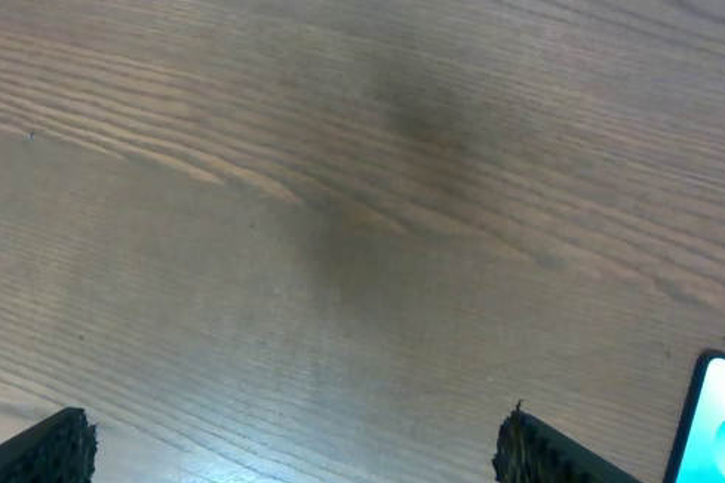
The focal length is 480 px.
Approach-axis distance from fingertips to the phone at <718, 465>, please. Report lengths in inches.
5.4 inches
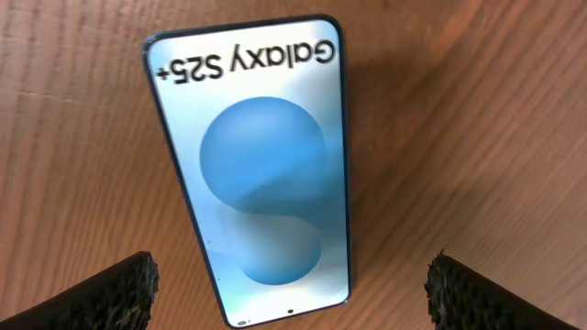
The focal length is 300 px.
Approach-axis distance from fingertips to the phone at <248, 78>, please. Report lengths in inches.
2.0 inches
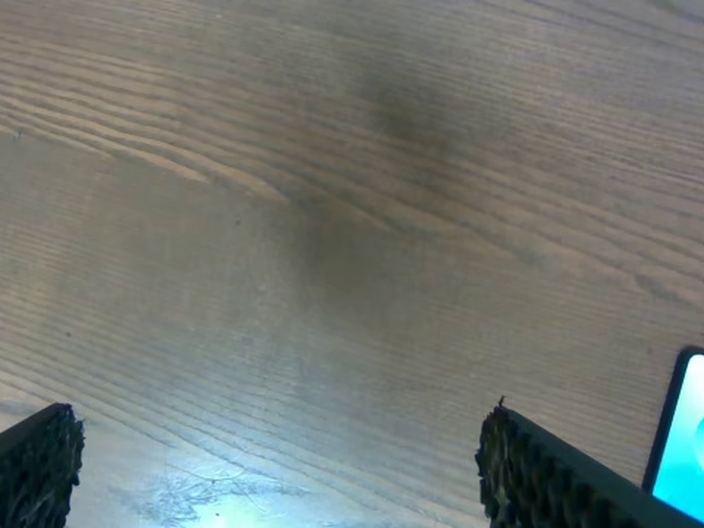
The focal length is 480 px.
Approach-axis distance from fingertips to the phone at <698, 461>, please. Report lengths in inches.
5.4 inches
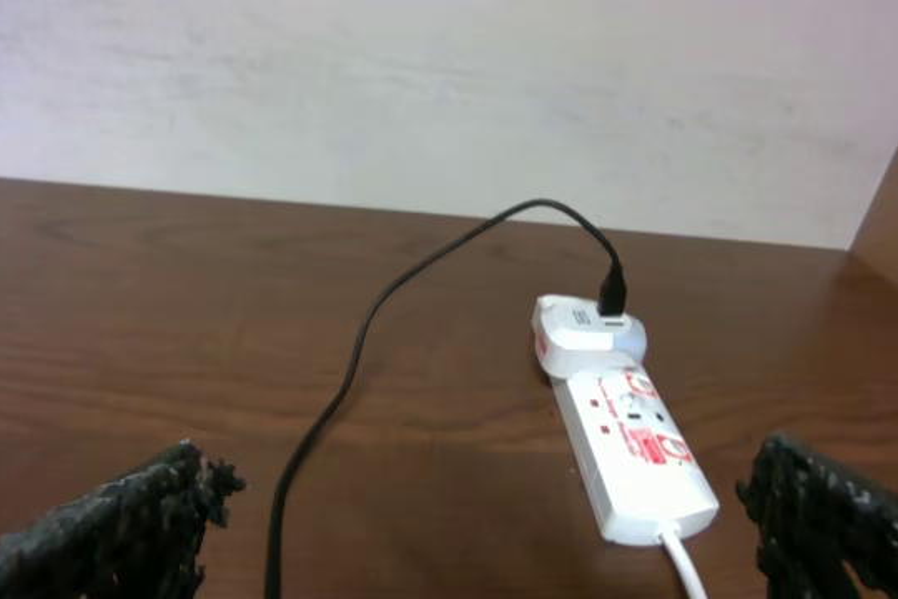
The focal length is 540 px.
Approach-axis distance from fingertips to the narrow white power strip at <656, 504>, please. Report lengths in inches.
5.3 inches
